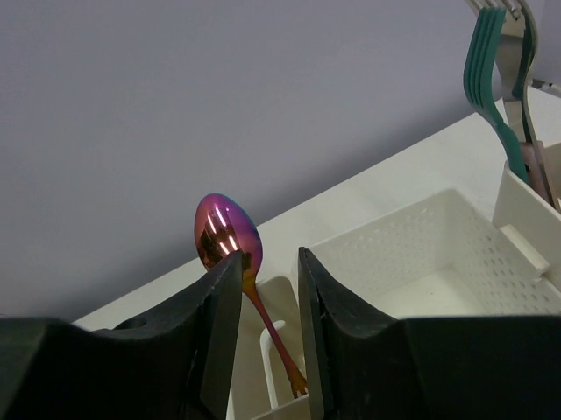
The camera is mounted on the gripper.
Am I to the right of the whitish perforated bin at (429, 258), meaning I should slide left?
No

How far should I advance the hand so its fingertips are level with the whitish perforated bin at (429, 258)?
67 mm

